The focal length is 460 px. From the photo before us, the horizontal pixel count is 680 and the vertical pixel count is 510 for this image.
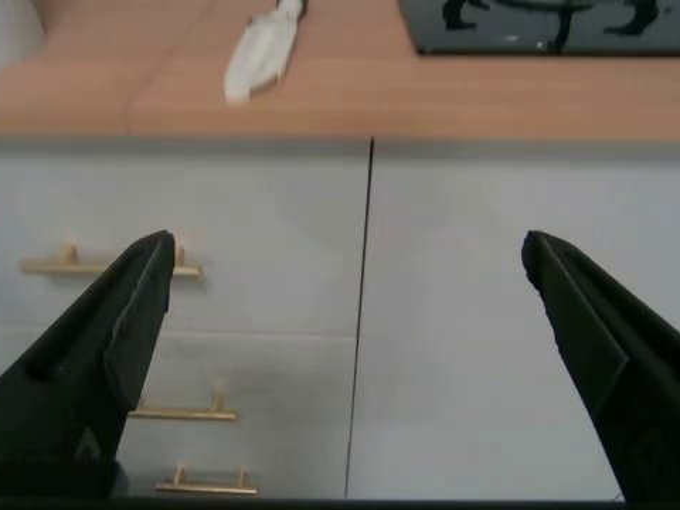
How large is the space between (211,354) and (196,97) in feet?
0.997

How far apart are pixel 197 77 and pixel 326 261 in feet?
0.584

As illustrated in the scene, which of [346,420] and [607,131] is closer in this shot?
[607,131]

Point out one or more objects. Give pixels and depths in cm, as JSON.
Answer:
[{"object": "knife", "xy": [267, 48], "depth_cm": 32.0}]

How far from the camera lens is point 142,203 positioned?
13.76 inches

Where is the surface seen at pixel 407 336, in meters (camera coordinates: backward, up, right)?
(-0.487, -0.085, 0.069)

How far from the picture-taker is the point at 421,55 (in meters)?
0.351

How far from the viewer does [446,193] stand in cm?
34.8

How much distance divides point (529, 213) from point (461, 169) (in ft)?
0.241

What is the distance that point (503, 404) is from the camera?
1.982ft

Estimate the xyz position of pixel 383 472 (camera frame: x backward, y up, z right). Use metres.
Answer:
(-0.742, -0.346, 0.068)

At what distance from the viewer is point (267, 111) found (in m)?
0.287

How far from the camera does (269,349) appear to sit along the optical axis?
1.640 feet

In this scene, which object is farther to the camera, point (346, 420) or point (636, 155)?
point (346, 420)

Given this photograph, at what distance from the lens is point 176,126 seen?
0.289 metres

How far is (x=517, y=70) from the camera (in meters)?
0.340

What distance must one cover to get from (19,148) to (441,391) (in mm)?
501

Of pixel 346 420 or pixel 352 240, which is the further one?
pixel 346 420
